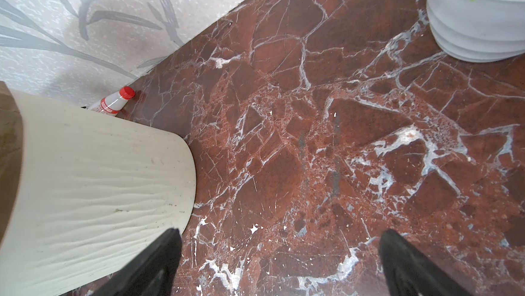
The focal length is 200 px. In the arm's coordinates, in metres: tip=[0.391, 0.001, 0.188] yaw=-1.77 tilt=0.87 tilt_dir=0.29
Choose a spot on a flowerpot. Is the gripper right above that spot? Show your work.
Flowerpot: pixel (489, 28)
Going straight down, the gripper lands at: (349, 204)
Error right in the image ≈ 0.125 m
Error up in the image ≈ 0.126 m
Image right, in the arm's axes = (cos(yaw), sin(yaw)) = (cos(-1.77), sin(-1.77)) = (-0.198, -0.980)
Image up, in the arm's axes = (-sin(yaw), cos(yaw)) = (0.980, -0.198)
Move = error right · image right + error up · image up = 0.125 · (-0.198, -0.980) + 0.126 · (0.980, -0.198) = (0.099, -0.147) m
New position = tip + move = (0.391, 0.001) + (0.099, -0.147) = (0.490, -0.146) m
Distance to move = √(0.099² + (-0.147)²) = 0.177 m
Lined up (within 0.02 m)? 0.177 ≥ 0.02, so no
